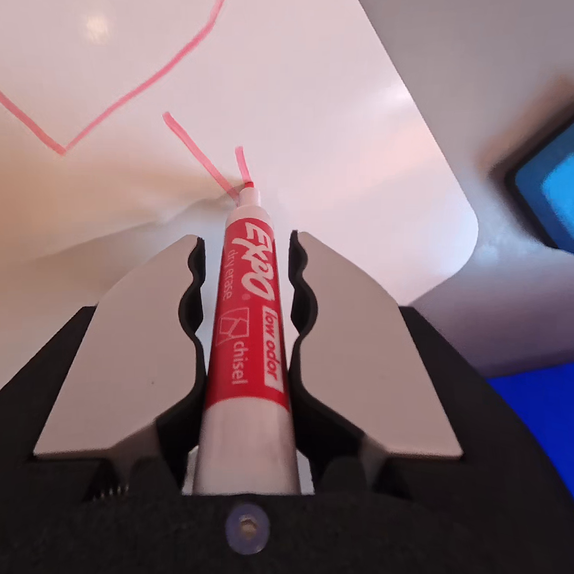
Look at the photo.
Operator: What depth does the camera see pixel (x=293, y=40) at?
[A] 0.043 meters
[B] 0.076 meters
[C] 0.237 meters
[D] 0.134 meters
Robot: D
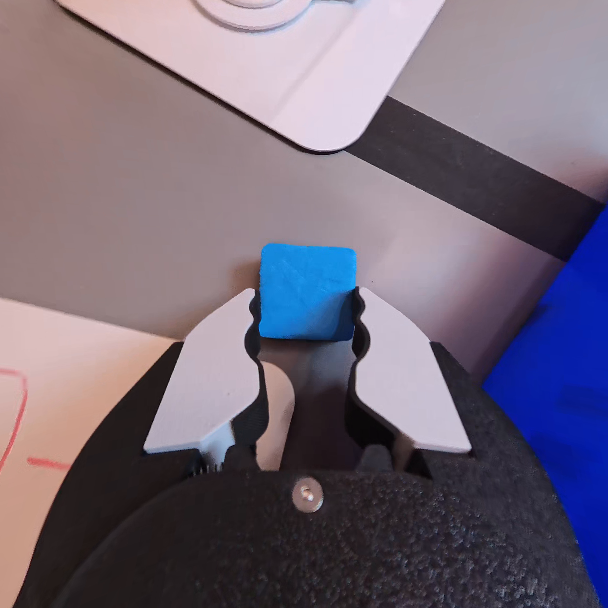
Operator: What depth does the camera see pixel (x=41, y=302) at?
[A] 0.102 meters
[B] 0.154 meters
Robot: B
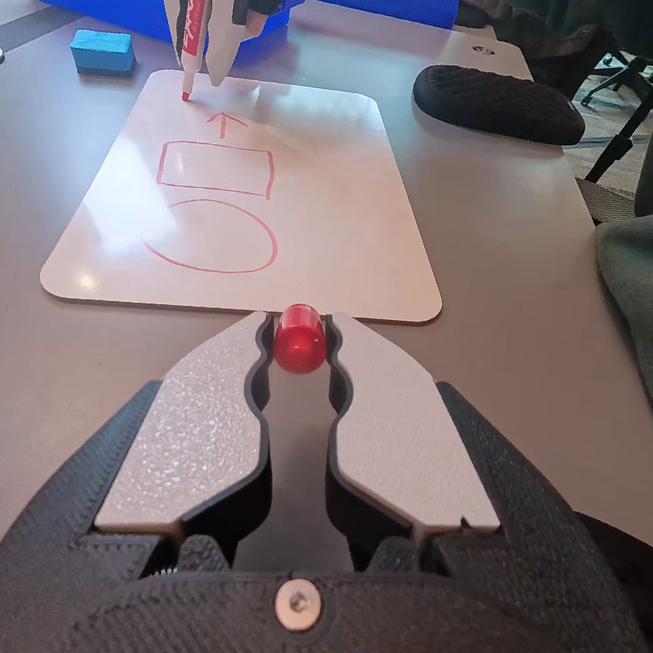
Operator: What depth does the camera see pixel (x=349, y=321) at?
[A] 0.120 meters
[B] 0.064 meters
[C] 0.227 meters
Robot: A
